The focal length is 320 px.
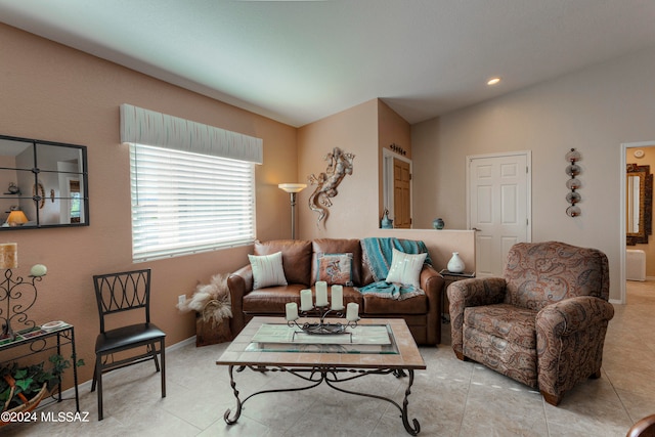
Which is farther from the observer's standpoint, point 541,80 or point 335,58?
point 541,80

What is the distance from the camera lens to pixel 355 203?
414 centimetres

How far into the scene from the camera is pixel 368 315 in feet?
9.58

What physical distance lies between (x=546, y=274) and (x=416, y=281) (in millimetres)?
1062

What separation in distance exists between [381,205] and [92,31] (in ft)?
10.4

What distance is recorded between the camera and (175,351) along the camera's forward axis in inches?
114

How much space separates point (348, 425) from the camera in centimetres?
185

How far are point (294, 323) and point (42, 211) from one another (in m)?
1.84

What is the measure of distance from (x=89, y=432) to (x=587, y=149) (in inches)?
231

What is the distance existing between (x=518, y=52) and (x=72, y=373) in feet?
16.3

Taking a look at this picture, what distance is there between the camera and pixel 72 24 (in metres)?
2.02

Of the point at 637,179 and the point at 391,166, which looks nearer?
the point at 391,166

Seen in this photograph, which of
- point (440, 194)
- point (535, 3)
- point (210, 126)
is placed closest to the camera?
point (535, 3)

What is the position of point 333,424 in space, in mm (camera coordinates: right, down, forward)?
(33, 1209, 1863)

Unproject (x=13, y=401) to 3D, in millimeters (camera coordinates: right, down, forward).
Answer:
(-1814, 1059, 1833)

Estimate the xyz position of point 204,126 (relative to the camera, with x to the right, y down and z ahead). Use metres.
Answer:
(-1.23, -0.92, 3.17)

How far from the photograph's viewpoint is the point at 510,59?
353cm

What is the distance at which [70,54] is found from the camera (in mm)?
2260

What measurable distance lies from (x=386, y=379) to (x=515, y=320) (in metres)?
1.01

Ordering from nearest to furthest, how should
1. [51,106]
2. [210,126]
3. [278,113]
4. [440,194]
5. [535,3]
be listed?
1. [51,106]
2. [535,3]
3. [210,126]
4. [278,113]
5. [440,194]

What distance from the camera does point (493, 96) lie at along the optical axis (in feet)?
15.6

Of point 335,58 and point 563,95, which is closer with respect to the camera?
point 335,58

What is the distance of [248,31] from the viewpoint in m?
2.29
